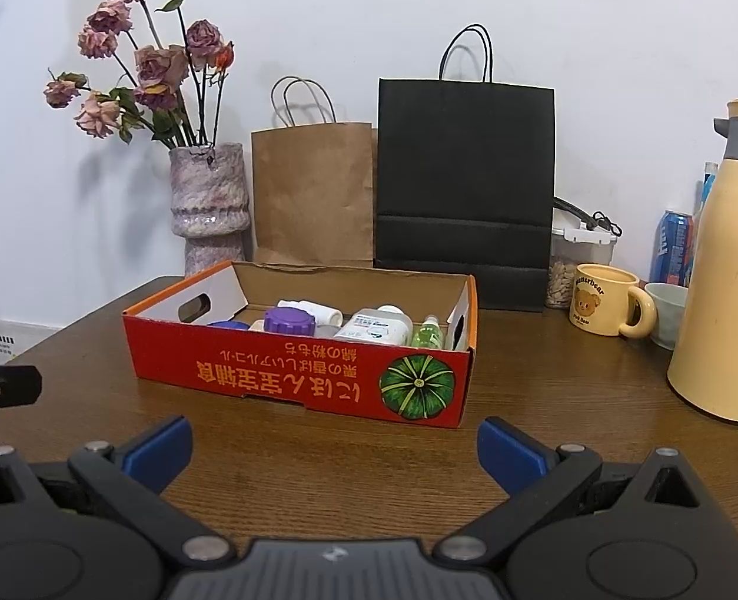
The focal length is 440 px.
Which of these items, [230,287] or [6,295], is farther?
[6,295]

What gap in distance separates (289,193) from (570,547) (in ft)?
2.214

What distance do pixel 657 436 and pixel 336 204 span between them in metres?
0.533

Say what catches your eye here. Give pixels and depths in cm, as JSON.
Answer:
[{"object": "purple-capped jar", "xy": [290, 321], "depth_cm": 42.9}, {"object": "yellow bear mug", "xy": [607, 301], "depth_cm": 51.6}, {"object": "red cardboard box", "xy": [301, 380], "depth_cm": 35.3}, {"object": "white labelled bottle", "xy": [375, 326], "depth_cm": 42.3}, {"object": "small green bottle", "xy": [427, 333], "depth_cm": 45.3}]

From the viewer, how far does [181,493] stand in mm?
255

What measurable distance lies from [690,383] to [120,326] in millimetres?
704

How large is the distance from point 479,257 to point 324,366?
1.139 feet

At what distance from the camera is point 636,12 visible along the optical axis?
21.30 inches

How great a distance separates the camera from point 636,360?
45.7cm

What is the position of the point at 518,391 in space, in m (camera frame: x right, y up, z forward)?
(0.145, -0.086, 0.399)

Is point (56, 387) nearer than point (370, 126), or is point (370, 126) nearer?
point (56, 387)

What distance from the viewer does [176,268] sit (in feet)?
2.657

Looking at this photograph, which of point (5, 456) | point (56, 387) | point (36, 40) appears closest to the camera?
point (5, 456)

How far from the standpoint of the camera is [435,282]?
53.4 cm

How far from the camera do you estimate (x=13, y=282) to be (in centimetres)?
89.2

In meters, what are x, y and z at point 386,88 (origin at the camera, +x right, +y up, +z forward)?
(0.029, 0.297, 0.564)

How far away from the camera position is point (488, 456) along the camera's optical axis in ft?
0.400

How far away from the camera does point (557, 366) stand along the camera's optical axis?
449 mm
